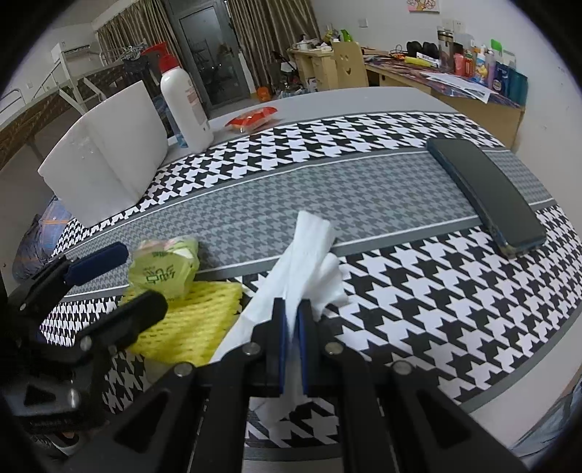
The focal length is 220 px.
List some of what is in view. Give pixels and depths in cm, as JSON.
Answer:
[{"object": "crumpled white tissue", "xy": [309, 247], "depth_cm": 13.4}]

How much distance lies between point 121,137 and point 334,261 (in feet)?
1.055

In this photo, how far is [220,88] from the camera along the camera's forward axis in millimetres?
2904

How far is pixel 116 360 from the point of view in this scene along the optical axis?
0.420ft

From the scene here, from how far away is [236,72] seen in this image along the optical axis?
2.715 meters

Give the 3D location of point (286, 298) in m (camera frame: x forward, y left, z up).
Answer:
(0.120, 0.002, -0.028)

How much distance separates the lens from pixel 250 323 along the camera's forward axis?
0.391 ft

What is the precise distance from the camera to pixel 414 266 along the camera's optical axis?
132 mm

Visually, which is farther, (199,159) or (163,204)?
(199,159)

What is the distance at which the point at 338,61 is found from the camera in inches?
33.28

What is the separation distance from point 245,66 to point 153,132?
3.572 m

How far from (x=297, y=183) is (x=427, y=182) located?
12.5cm

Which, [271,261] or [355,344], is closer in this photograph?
[355,344]

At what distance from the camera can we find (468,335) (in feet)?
0.315

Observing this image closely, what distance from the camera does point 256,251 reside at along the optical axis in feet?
0.547

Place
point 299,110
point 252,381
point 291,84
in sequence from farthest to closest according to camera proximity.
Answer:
point 291,84 → point 299,110 → point 252,381

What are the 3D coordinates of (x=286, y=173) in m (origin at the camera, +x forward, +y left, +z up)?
(0.219, 0.005, 0.076)

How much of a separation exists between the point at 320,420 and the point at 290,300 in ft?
0.230
